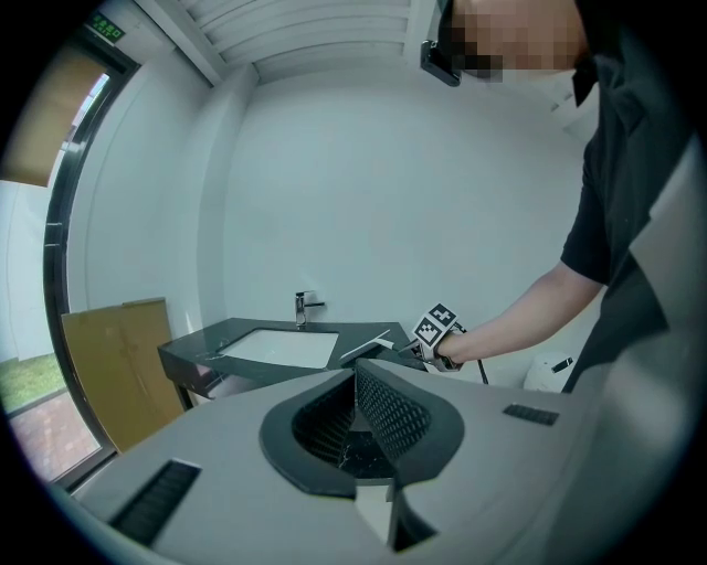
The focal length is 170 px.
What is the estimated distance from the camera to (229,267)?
0.902 metres

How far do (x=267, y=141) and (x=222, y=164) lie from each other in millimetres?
328

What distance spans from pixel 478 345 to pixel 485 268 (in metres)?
0.731

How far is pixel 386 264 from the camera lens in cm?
85.0

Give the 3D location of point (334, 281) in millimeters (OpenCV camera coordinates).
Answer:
(-111, 5, 875)

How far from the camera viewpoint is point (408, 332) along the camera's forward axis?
2.864 ft

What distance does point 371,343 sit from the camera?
0.557 meters

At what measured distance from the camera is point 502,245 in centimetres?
79.0

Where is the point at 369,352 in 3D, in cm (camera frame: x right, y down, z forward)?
(4.9, 24.7, 54.5)

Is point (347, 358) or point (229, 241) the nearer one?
point (347, 358)

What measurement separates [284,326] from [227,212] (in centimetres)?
81.6

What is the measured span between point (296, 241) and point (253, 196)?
416 millimetres

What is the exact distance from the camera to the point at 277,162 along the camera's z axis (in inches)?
32.63

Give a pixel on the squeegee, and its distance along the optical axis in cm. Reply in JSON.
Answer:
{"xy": [367, 345], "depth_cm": 55.3}

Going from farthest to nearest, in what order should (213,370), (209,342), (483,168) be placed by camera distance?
(483,168), (209,342), (213,370)

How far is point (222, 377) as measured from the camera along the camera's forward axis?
0.387 m

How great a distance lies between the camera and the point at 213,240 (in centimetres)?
81.1

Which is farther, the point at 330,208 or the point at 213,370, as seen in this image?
the point at 330,208
